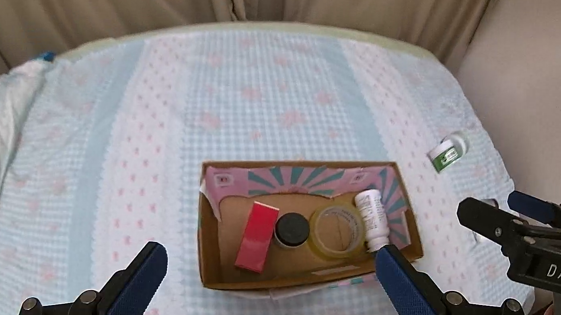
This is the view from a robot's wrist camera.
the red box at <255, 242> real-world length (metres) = 0.100
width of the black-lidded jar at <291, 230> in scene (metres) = 0.052
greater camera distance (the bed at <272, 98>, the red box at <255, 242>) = bed
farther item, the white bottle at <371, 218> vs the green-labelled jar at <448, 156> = green-labelled jar
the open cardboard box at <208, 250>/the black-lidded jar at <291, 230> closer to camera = open cardboard box
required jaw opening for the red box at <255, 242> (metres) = 0.041
